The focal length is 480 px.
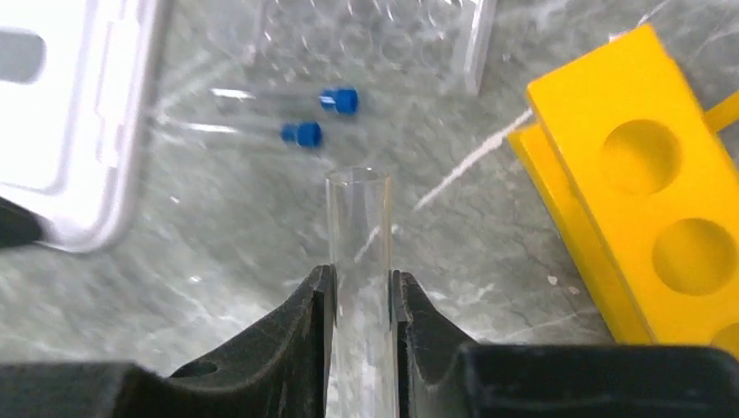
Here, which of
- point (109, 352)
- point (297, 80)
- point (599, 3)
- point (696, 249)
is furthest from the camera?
point (109, 352)

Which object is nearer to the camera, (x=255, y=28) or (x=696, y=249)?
(x=696, y=249)

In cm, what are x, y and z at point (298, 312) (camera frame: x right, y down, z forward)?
(-1.5, 2.2, 10.4)

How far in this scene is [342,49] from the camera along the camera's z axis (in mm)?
259

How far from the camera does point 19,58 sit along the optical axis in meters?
0.300

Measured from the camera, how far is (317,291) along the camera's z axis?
122 millimetres

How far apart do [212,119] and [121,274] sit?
10.8 centimetres

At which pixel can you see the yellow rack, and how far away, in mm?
(683, 235), 137 mm

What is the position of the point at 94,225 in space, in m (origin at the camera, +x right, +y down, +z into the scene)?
(-0.160, 0.009, 0.284)

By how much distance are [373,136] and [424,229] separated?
5.6cm

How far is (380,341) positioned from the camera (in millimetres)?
150

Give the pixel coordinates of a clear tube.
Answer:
(358,218)

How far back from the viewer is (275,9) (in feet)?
0.887

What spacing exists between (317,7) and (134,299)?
0.199 meters

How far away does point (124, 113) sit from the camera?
28.0 centimetres

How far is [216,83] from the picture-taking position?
10.97 inches

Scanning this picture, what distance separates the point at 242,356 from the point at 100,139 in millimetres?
252

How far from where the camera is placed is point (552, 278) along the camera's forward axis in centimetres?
22.7

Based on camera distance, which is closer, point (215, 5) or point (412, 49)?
point (412, 49)
